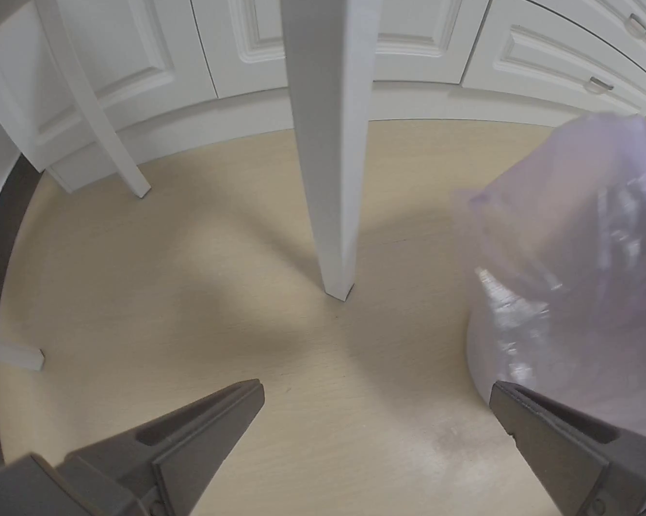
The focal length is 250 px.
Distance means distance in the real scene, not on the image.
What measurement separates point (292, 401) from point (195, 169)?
37.6 cm

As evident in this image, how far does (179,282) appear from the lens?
0.306m

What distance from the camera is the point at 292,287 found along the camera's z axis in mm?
291

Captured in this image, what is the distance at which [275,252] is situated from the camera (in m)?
0.313

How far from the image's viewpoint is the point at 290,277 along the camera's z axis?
297 millimetres

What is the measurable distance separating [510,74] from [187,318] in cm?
64.6

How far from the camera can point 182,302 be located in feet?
0.961

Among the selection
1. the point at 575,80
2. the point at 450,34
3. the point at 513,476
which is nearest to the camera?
the point at 513,476

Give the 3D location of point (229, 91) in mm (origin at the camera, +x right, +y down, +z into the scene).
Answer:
(-147, -243, 333)

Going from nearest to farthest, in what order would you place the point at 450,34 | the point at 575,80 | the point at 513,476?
the point at 513,476 < the point at 450,34 < the point at 575,80

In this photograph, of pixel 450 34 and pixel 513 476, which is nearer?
pixel 513 476

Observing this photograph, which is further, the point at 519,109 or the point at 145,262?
the point at 519,109

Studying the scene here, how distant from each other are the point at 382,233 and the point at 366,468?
0.270 meters

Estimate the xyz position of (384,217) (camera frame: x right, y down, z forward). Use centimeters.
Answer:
(8.2, -5.5, 32.8)

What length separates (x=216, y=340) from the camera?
269 mm

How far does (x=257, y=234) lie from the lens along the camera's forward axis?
32.7 cm

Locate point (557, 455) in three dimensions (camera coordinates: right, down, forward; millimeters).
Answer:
(59, 54, 36)

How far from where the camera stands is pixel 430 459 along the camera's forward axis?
0.194m

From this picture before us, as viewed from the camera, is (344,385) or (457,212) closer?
(344,385)

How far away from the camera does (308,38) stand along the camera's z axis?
0.063m

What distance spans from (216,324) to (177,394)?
90mm

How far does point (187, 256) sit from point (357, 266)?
222 mm

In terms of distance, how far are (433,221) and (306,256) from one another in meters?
0.178
